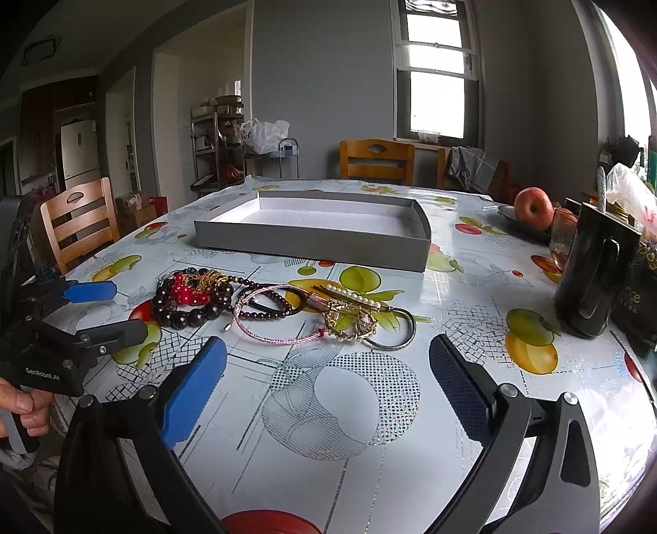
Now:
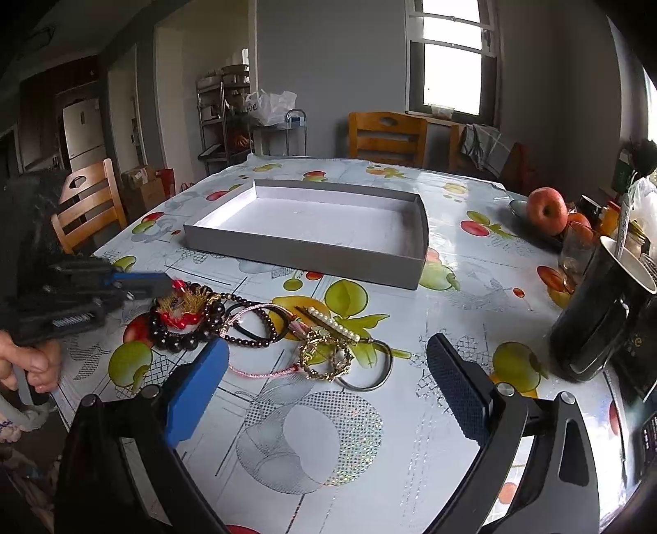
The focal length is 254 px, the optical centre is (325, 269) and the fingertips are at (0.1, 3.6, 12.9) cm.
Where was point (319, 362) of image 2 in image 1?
[344, 326]
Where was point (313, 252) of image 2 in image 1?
[326, 238]
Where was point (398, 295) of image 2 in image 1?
[408, 276]
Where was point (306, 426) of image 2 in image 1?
[339, 386]
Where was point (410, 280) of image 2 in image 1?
[419, 262]
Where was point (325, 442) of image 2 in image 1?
[363, 400]
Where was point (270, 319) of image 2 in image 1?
[285, 299]
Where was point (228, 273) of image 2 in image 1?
[240, 265]
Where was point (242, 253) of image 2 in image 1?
[254, 248]
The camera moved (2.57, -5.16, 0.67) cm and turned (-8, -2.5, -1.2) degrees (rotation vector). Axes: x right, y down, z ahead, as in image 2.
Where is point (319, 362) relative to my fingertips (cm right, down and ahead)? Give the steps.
Same point in image 1: (344, 326)
Lens distortion: small
With the camera's turn undone = (344, 326) rotated by (8, 2.5, 1.2) degrees = (354, 290)
Disparity in y = 290 - 362 = -72 px
Pixels from centre = 290 - 269 = 21 px
Depth = (focal length * move down - pixels from centre * move ahead) / disparity = (254 * (-5.16) - 21 * 0.67) / (-72) = (-1310.64 - 14.07) / (-72) = -1324.71 / (-72) = 18.4 cm
Right of the camera ≈ -0.4 cm
Down from the camera ≈ 7.0 cm
Offset = (right, down, depth) - fingertips = (-0.4, 7.0, 18.4) - (0.1, 3.6, 12.9) = (-0.5, 3.4, 5.5) cm
Between the fingers? no
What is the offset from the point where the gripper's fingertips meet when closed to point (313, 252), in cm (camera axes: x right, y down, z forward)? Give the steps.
Same point in image 1: (326, 238)
Lens distortion: small
With the camera's turn undone = (326, 238) rotated by (8, 2.5, 1.2) degrees = (338, 201)
Disparity in y = 201 - 252 = -51 px
Pixels from centre = 201 - 269 = -68 px
Depth = (focal length * move down - pixels from centre * move ahead) / disparity = (254 * (-5.16) - (-68) * 0.67) / (-51) = (-1310.64 - (-45.56)) / (-51) = -1265.08 / (-51) = 24.8 cm
Right of the camera = (x - centre x) * depth / focal length = (313 - 325) * 24.8 / 254 = -1.2 cm
Down from the camera = (y - centre y) * depth / focal length = (252 - 269) * 24.8 / 254 = -1.7 cm
Offset = (right, down, depth) - fingertips = (-1.2, -1.7, 24.8) - (0.1, 3.6, 12.9) = (-1.3, -5.3, 11.9) cm
Between the fingers? no
